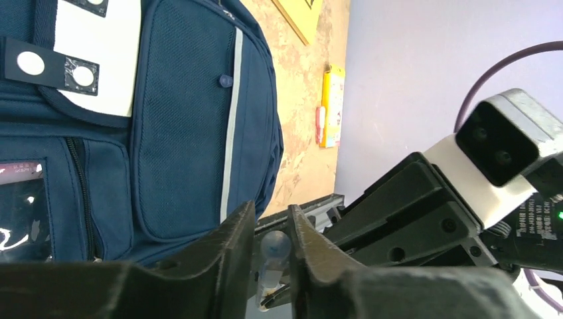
> camera to the point at (378,187) distance pls
Options: 18.7 cm | 10.8 cm | 32.3 cm
18.7 cm
> camera to the point at (412,53) distance pls
Options: 44.5 cm | 72.4 cm
72.4 cm
> camera to the point at (488,113) distance pls
Options: 15.8 cm | 7.8 cm | 31.9 cm
15.8 cm
> camera to the point at (45,70) distance pls
Options: 27.8 cm | 19.1 cm
19.1 cm
> camera to the point at (28,107) distance pls
Options: 3.9 cm | 11.3 cm | 19.1 cm | 6.6 cm
19.1 cm
> camera to the point at (417,62) distance pls
Options: 31.1 cm | 71.9 cm | 20.5 cm | 47.3 cm
71.9 cm
